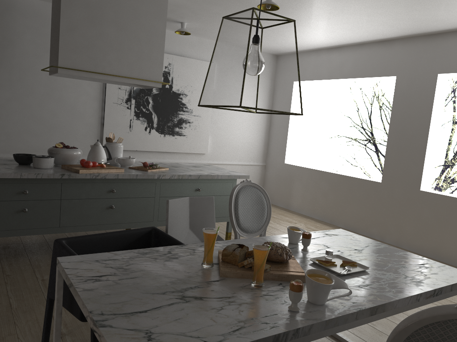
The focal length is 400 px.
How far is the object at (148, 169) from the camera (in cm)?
368.8
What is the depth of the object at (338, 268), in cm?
189.1
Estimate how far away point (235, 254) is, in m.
1.689
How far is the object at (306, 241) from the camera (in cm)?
207.2
